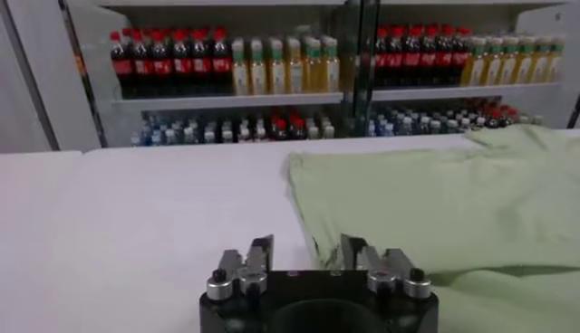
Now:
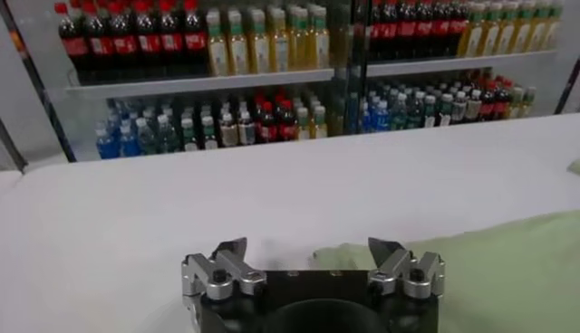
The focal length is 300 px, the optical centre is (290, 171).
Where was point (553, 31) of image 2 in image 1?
[555, 65]
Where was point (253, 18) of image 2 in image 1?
[272, 47]
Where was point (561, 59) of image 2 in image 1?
[565, 91]
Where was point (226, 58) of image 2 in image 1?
[247, 80]
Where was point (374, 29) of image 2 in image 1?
[381, 59]
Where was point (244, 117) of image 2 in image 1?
[260, 132]
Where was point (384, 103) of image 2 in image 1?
[390, 126]
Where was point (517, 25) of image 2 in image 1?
[519, 59]
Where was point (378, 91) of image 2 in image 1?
[386, 115]
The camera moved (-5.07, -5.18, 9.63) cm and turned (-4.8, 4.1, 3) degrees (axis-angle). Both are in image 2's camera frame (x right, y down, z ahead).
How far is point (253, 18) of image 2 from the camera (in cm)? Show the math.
In image 1: (272, 47)
Lens distortion: small
Without the rotation = (272, 47) rotated by (4.8, -4.1, -3) degrees = (242, 17)
Parallax in x = 242 - 253 = -11 px
Pixels from centre = 242 - 290 = -48 px
Depth = (focal length × move right - pixels from centre × move ahead) / parallax = (300 × (-5.07) - (-48) × 9.63) / (-11) = (-1521 - (-462.24)) / (-11) = -1058.76 / (-11) = 96.3 cm
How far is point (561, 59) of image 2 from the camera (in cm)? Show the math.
In image 1: (565, 91)
Lens distortion: small
Without the rotation = (565, 91) rotated by (4.8, -4.1, -3) degrees = (530, 56)
Parallax in x = 530 - 561 = -31 px
Pixels from centre = 530 - 290 = 240 px
Depth = (focal length × move right - pixels from centre × move ahead) / parallax = (300 × (-5.07) - 240 × 9.63) / (-31) = (-1521 - 2311.2) / (-31) = -3832.2 / (-31) = 123.6 cm
